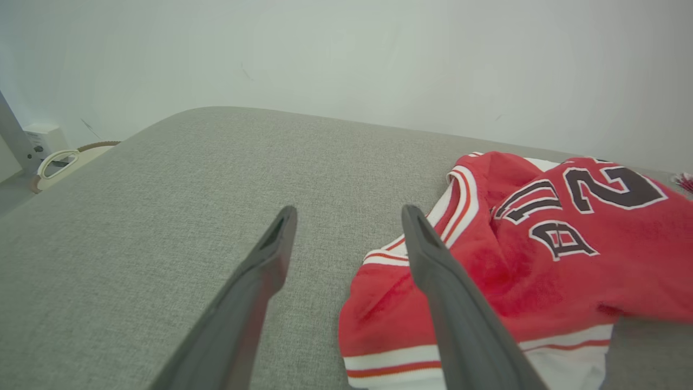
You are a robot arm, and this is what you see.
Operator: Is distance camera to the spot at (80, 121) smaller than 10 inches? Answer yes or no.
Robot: No
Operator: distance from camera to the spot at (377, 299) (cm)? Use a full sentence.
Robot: From where the picture was taken, the spot at (377, 299) is about 14.8 centimeters away.
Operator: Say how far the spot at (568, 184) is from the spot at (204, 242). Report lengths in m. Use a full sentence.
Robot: The distance separating the spot at (568, 184) and the spot at (204, 242) is roughly 0.273 meters.
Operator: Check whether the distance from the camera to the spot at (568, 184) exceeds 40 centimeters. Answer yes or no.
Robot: No
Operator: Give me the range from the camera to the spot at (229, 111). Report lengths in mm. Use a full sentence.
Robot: The range from the camera to the spot at (229, 111) is 415 millimeters.
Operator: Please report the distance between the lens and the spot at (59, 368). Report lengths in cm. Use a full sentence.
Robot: The spot at (59, 368) has a depth from the camera of 12.6 centimeters.
